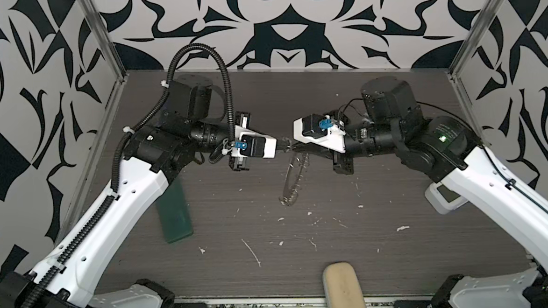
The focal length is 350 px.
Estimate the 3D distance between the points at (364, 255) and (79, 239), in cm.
65.4
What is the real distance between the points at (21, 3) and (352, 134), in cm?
76.2
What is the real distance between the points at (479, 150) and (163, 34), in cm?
96.2
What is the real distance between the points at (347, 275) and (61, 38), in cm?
93.8
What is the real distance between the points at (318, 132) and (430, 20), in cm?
80.5
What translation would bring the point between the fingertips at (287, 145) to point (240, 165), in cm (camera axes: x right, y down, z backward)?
-8.0, 2.7, 5.5
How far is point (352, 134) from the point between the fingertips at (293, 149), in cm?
12.5
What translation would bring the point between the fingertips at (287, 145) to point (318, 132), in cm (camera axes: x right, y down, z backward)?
4.1, -3.3, 12.4
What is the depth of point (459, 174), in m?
0.459
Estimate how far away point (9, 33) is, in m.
0.760
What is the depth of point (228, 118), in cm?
51.7
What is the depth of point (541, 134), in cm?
88.9
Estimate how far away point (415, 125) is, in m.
0.522
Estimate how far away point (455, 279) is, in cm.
68.3
